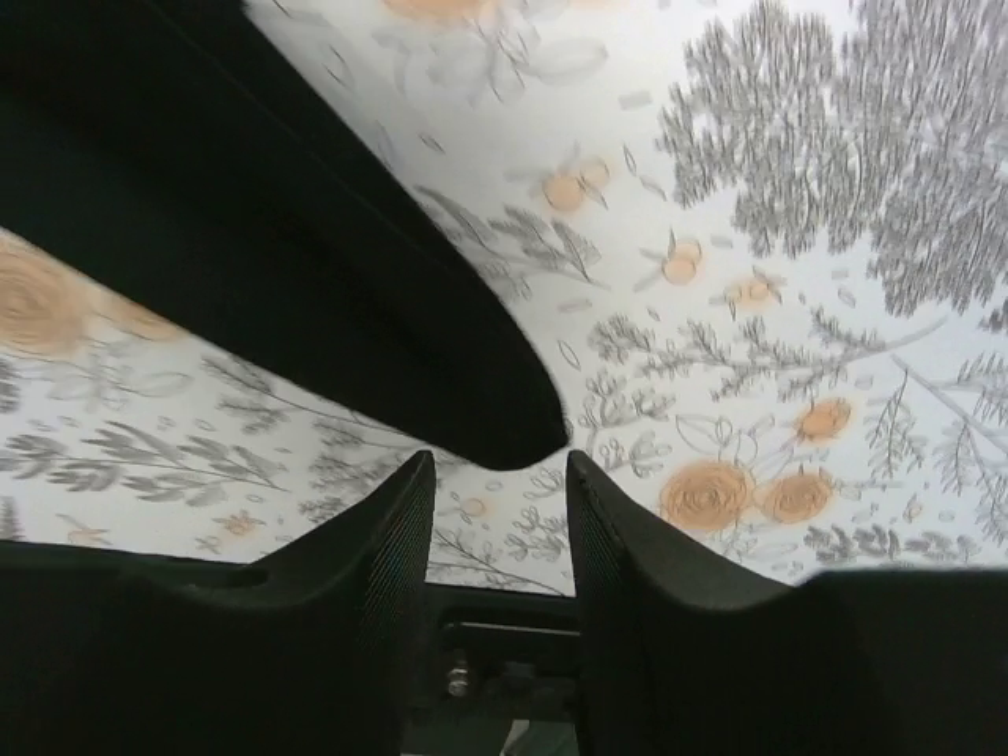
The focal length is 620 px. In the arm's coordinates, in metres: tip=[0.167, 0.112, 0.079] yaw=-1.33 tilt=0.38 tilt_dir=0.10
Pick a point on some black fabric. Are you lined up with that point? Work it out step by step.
Black fabric: at (174, 161)
Where the gripper would land: (490, 341)
Gap right in the picture ~ -0.089 m
Gap up in the picture ~ 0.061 m
Picture right, in the arm's axes = (cos(yaw), sin(yaw)) = (cos(-1.33), sin(-1.33)) = (0.238, -0.971)
Picture up, in the arm's axes = (-sin(yaw), cos(yaw)) = (0.971, 0.238)
Move = gap right * picture right + gap up * picture up = -0.089 * (0.238, -0.971) + 0.061 * (0.971, 0.238) = (0.038, 0.101) m
Target = tip + move = (0.167, 0.112) + (0.038, 0.101) = (0.205, 0.213) m
Distance to move = sqrt(0.038**2 + 0.101**2) = 0.108 m
Lined up (within 0.02 m)? 0.108 >= 0.02, so no
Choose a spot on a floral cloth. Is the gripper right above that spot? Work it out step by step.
Floral cloth: at (733, 205)
Where the gripper would land: (490, 341)
Gap right in the picture ~ 0.079 m
Gap up in the picture ~ 0.044 m
Picture right, in the arm's axes = (cos(yaw), sin(yaw)) = (cos(-1.33), sin(-1.33)) = (0.238, -0.971)
Picture up, in the arm's axes = (-sin(yaw), cos(yaw)) = (0.971, 0.238)
Move = gap right * picture right + gap up * picture up = 0.079 * (0.238, -0.971) + 0.044 * (0.971, 0.238) = (0.062, -0.066) m
Target = tip + move = (0.167, 0.112) + (0.062, -0.066) = (0.229, 0.046) m
Distance to move = sqrt(0.062**2 + (-0.066)**2) = 0.091 m
Lined up (within 0.02 m)? 0.091 >= 0.02, so no
